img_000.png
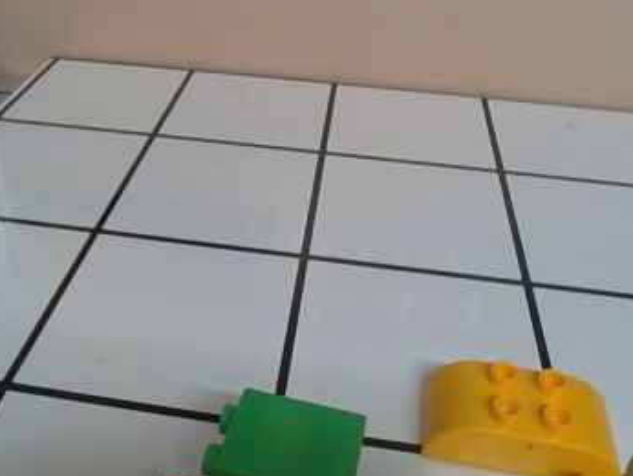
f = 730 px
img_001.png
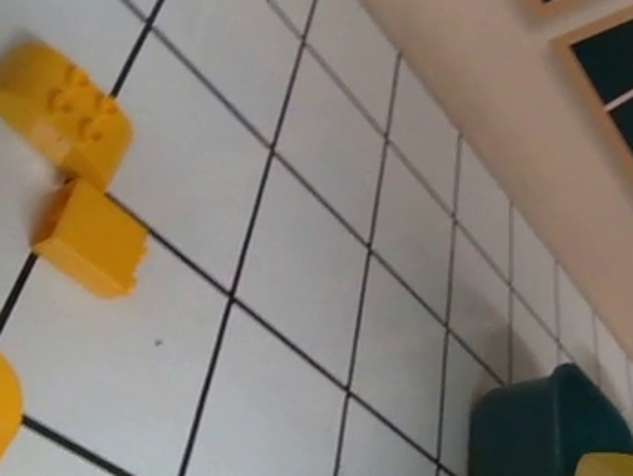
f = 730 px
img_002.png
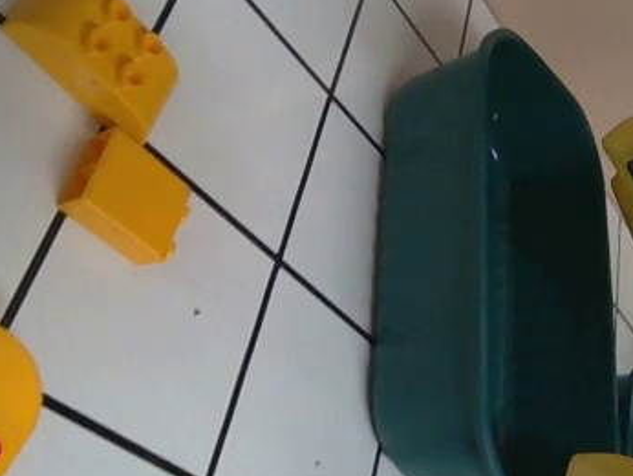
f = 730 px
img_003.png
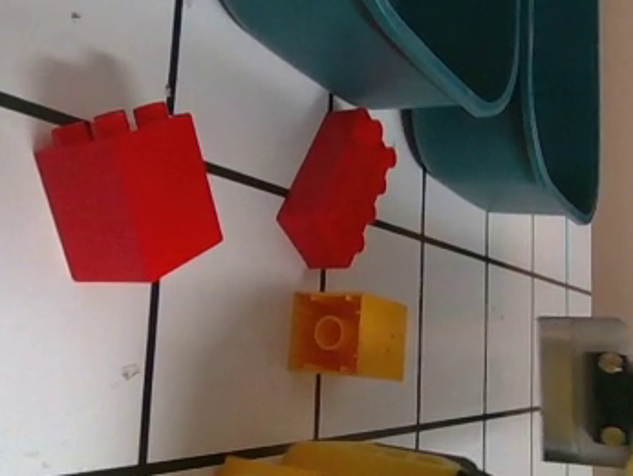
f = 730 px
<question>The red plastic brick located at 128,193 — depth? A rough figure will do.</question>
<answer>178 mm</answer>
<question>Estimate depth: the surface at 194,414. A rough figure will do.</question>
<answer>241 mm</answer>
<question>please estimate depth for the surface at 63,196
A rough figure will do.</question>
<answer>189 mm</answer>
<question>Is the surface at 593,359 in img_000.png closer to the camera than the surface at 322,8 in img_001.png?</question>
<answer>yes</answer>
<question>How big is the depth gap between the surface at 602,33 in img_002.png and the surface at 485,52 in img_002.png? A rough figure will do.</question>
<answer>180 mm</answer>
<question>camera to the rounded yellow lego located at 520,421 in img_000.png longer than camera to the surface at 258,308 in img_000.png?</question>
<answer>no</answer>
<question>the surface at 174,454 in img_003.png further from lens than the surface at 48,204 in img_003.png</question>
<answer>yes</answer>
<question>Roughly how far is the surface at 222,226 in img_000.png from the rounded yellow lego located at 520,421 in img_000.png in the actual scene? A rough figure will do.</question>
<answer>169 mm</answer>
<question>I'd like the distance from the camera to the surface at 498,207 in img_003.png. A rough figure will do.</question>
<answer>433 mm</answer>
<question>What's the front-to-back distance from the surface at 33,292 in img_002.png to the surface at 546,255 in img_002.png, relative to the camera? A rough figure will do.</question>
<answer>247 mm</answer>
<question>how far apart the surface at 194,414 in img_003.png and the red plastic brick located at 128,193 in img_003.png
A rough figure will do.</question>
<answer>95 mm</answer>
